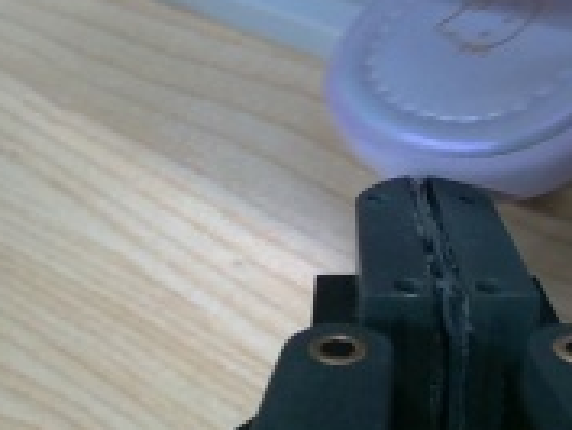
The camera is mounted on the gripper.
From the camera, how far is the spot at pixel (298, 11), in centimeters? 16.1 centimeters, roughly.
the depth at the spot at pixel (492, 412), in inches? 2.9 inches or so.
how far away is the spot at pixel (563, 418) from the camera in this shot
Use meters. Maybe 0.059 meters.
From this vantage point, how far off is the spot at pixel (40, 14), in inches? I'd estimate 9.1 inches.
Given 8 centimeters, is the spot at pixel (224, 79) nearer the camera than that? No.
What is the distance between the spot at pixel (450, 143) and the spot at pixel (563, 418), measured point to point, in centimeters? Best guess: 4.8 centimeters.
